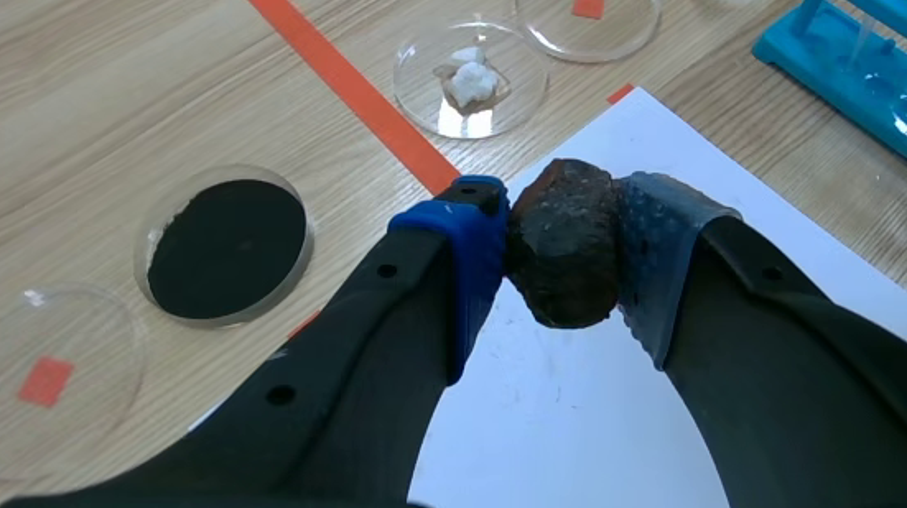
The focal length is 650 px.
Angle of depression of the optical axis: 63°
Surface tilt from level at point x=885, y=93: 1°
